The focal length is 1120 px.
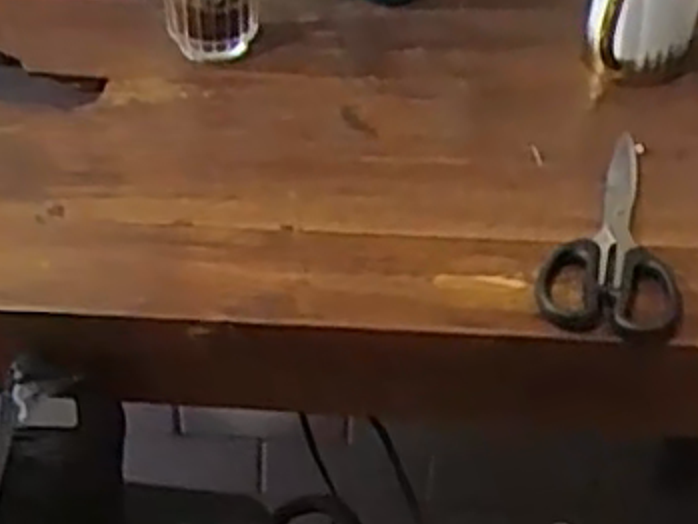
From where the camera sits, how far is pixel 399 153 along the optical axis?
2.292ft

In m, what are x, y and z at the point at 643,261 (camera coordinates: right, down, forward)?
(0.160, 0.000, 0.618)

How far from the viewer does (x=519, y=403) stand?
25.40 inches

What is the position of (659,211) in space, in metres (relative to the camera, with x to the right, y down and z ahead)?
(0.180, -0.030, 0.658)

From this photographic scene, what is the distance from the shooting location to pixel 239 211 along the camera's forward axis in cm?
65.0

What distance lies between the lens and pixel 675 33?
753 millimetres

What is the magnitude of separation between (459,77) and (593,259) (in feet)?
0.656

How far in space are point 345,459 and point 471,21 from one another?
0.615 meters

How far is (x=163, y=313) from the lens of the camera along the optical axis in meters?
0.582

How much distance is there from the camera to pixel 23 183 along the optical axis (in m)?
0.658

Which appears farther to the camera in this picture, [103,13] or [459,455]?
[459,455]

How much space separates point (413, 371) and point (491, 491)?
77.1cm

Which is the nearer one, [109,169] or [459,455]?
[109,169]

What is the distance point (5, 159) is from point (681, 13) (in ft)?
1.458

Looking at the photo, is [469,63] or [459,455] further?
[459,455]

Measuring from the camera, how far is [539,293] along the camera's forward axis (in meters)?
0.609

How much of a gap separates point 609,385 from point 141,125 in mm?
325

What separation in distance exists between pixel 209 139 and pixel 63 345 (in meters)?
0.175

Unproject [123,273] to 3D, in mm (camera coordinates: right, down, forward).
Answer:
(-123, 6, 603)

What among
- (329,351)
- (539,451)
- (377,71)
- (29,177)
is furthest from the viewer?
(539,451)

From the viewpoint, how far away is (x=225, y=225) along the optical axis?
64.1 centimetres

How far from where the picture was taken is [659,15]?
2.430ft

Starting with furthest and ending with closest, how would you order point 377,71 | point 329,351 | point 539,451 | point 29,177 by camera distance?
point 539,451
point 377,71
point 29,177
point 329,351
